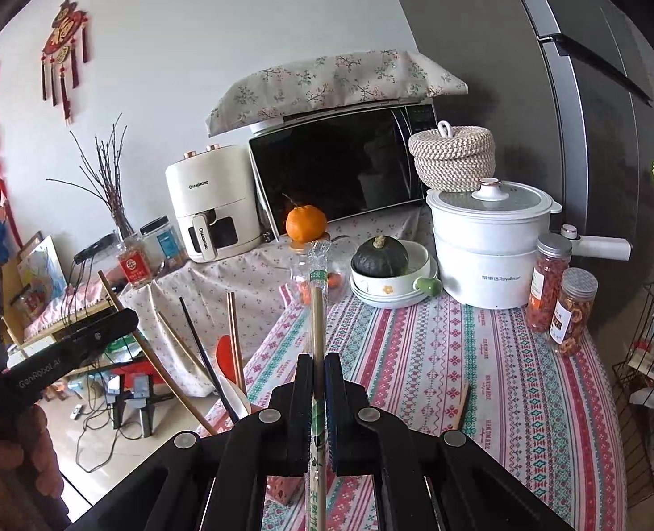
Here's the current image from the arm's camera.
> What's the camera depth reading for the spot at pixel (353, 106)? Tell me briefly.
Approximately 54.1 centimeters.
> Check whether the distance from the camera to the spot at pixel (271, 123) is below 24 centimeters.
no
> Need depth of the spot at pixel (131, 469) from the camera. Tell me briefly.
About 51.7 centimeters.
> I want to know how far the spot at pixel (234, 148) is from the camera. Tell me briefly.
Close to 62.9 centimeters.
